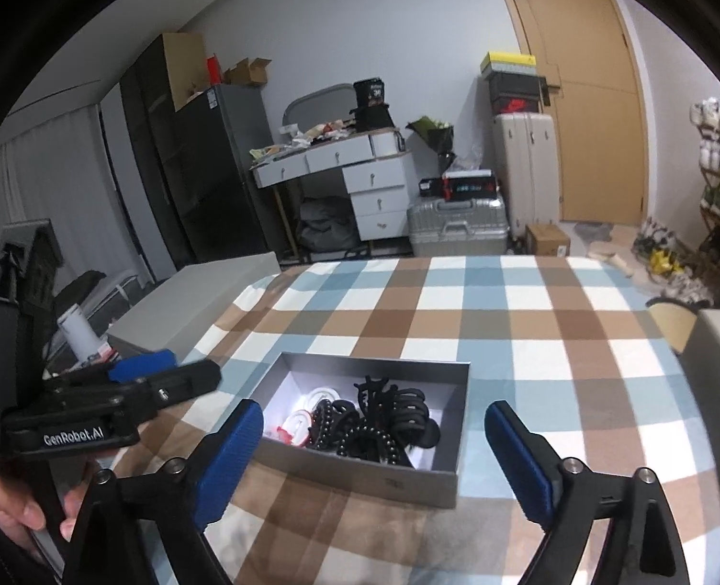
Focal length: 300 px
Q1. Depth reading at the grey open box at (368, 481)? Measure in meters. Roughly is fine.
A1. 0.17

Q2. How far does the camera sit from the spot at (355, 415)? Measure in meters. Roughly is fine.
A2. 0.23

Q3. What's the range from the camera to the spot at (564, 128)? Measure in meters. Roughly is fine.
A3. 1.37

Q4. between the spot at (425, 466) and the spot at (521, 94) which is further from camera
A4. spot at (521, 94)

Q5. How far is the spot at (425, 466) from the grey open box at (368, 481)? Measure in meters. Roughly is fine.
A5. 0.06

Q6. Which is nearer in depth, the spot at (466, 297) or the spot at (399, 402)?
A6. spot at (399, 402)

